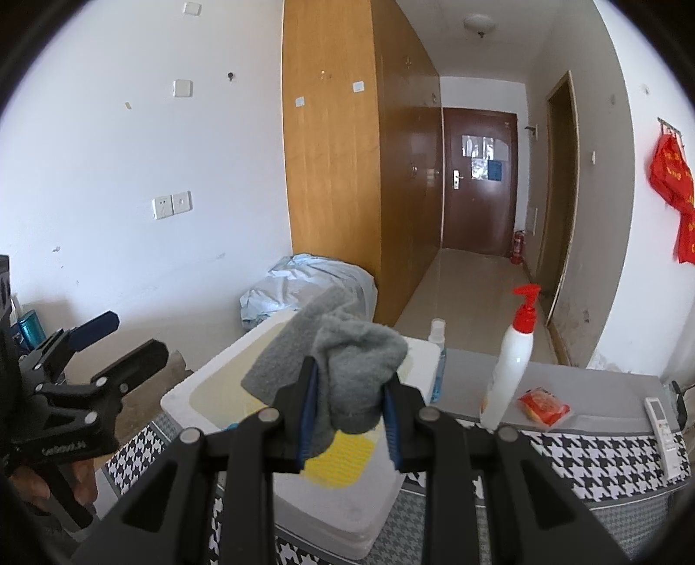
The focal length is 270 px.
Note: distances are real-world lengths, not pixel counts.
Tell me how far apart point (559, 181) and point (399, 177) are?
168.7 cm

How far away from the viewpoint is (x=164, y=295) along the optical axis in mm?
913

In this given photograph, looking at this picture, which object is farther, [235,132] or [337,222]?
[337,222]

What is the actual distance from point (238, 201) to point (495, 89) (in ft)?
11.642

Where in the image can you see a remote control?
[663,430]

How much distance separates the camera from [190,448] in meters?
0.056

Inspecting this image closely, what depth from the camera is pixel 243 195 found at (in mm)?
1195

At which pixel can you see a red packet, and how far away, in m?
(543, 407), 0.282 m

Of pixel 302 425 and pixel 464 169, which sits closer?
pixel 302 425

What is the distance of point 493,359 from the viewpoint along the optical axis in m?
0.422

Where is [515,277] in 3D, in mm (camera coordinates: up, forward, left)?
(203, 2607, -1912)

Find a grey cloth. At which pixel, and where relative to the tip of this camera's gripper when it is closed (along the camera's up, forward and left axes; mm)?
[348,361], offset (10, -23, 1)

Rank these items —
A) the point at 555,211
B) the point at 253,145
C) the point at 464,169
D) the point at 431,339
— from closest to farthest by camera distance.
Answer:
the point at 431,339
the point at 253,145
the point at 555,211
the point at 464,169

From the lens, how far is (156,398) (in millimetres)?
873

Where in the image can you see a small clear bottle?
(437, 335)

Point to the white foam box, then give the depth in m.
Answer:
(183,393), 0.171 m

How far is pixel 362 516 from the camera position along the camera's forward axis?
0.097m

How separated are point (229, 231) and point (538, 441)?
1.334 m

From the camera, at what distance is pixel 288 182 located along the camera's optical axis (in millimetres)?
1447

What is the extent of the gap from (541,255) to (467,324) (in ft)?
3.967

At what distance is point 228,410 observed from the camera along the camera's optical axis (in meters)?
0.207

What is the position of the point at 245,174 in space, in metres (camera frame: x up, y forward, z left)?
(0.608, 1.167, 0.513)
